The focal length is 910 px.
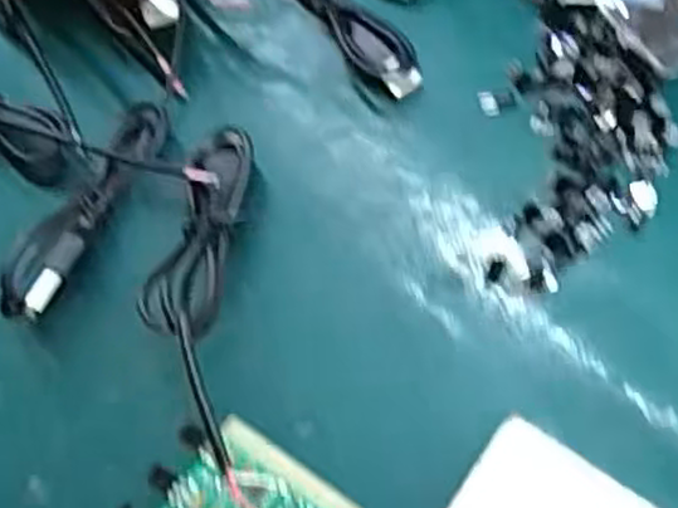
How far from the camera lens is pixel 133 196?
31.9cm

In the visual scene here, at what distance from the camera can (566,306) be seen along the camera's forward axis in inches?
11.04

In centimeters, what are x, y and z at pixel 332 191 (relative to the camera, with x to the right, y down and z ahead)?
(-0.2, -2.1, 31.0)

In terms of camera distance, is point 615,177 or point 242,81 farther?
point 242,81

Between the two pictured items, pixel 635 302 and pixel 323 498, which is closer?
pixel 323 498

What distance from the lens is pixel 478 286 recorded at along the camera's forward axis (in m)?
0.288

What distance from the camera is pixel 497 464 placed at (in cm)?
23.2

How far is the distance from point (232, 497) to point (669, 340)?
0.135 metres

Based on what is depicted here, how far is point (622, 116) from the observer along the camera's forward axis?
0.297 meters

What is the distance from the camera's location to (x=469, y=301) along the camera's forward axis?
28.8cm

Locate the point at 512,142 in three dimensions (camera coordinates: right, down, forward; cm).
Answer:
(5.9, -3.8, 30.3)

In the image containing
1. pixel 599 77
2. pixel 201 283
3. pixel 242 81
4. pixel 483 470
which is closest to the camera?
pixel 483 470

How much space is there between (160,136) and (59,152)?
34 mm

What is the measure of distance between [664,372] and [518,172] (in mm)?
79

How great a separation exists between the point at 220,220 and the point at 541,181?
0.104 meters

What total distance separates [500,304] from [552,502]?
74mm

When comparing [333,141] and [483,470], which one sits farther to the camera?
[333,141]

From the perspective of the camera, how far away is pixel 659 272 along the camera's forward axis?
278 millimetres

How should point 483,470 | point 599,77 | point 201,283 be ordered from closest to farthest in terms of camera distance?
point 483,470 → point 201,283 → point 599,77

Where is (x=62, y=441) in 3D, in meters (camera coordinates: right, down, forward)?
(-0.082, 0.056, 0.290)

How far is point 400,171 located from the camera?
307 millimetres

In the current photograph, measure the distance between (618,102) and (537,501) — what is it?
0.461 ft

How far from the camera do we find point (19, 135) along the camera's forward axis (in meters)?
0.322
